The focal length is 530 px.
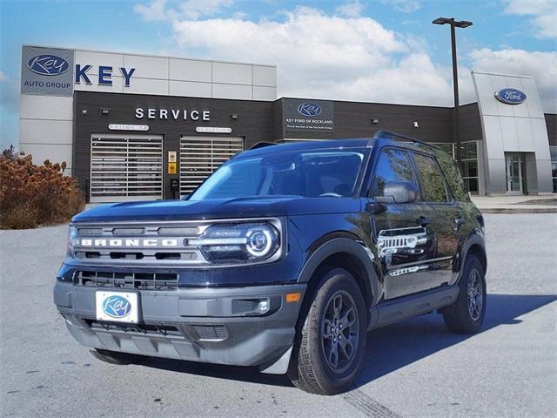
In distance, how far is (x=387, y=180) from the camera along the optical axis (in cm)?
461

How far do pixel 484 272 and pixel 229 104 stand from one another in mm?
25165

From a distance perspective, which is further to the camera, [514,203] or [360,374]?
[514,203]

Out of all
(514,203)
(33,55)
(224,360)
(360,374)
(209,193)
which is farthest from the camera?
(33,55)

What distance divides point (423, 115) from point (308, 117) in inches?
335

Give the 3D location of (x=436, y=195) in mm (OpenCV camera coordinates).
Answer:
(1599, -137, 5340)

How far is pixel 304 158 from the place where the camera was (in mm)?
4762

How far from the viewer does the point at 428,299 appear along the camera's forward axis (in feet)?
15.3

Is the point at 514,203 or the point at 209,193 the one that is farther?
the point at 514,203

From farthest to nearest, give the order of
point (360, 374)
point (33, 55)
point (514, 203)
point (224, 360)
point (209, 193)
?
1. point (33, 55)
2. point (514, 203)
3. point (209, 193)
4. point (360, 374)
5. point (224, 360)

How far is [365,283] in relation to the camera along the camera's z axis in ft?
13.0

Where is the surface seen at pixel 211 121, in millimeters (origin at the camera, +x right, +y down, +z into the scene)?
(-3741, -4851, 29266)

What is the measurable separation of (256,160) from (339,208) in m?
1.49

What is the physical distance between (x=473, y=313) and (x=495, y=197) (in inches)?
1092

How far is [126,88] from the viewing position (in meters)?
31.7

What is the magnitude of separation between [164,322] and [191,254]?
444 mm

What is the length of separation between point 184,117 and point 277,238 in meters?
26.5

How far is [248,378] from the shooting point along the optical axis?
13.1 feet

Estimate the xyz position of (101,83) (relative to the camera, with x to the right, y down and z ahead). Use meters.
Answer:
(-10.42, -7.40, 31.03)

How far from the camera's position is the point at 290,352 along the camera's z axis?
11.0 feet

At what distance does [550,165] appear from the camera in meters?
33.9

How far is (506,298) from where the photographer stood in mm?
7430

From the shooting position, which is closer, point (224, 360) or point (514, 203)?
point (224, 360)
